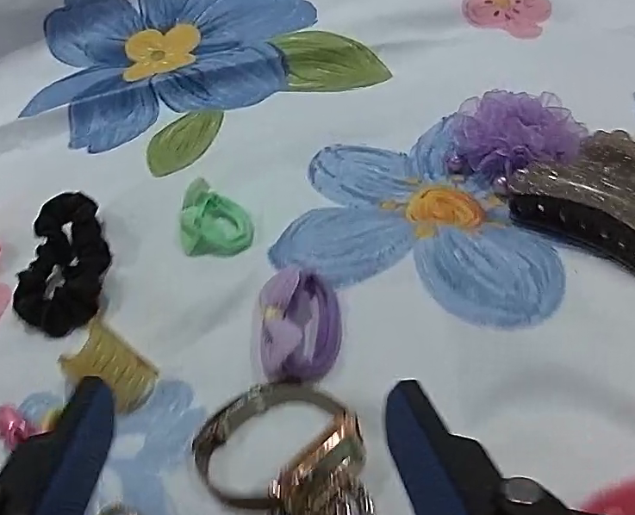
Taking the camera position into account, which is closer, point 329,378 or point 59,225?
point 329,378

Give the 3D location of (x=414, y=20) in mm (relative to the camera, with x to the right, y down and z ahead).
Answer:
(86, -196, 409)

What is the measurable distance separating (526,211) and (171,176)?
8.68 inches

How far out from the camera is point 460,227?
0.25m

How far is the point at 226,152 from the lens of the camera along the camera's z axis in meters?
0.34

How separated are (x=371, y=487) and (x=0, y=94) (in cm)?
51.9

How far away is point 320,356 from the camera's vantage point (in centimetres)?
22.1

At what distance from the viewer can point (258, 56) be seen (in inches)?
15.69

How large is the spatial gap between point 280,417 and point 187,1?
1.392 feet

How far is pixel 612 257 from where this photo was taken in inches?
9.01

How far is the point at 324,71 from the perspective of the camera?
1.308 feet

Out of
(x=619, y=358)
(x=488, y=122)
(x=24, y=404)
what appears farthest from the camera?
(x=488, y=122)

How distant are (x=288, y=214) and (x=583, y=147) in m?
0.17

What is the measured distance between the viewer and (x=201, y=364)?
9.32 inches

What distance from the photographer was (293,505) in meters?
0.18

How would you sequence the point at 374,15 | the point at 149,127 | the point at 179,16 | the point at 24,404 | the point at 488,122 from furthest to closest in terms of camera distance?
the point at 179,16 > the point at 374,15 > the point at 149,127 > the point at 488,122 > the point at 24,404

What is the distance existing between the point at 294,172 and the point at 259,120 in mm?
66

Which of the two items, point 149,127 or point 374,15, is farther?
point 374,15

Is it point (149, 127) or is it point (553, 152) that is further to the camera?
point (149, 127)

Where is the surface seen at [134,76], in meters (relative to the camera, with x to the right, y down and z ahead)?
(-0.162, -0.165, 0.441)

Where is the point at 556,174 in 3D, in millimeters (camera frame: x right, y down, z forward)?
(118, -40, 241)

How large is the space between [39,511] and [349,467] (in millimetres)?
139

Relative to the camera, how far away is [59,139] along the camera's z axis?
405mm
